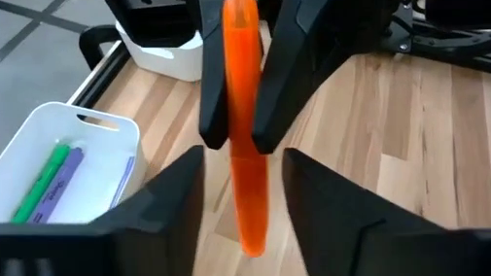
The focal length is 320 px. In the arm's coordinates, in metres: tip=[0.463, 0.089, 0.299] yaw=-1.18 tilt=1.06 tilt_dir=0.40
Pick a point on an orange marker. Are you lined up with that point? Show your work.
Orange marker: at (242, 116)
Where the gripper would land if lowered vertically: (250, 163)
Gap right in the image ≈ -0.003 m
Gap up in the image ≈ 0.003 m
Image right, in the arm's axes = (cos(yaw), sin(yaw)) = (cos(-1.18), sin(-1.18)) = (0.381, -0.925)
Image up, in the arm's axes = (-sin(yaw), cos(yaw)) = (0.925, 0.381)
Move = gap right × image right + gap up × image up = -0.003 × (0.381, -0.925) + 0.003 × (0.925, 0.381) = (0.002, 0.004) m
New position = tip + move = (0.463, 0.089) + (0.002, 0.004) = (0.465, 0.093) m
Length of the move = √(0.002² + 0.004²) = 0.004 m
Lined up (within 0.02 m)? 0.004 < 0.02, so yes
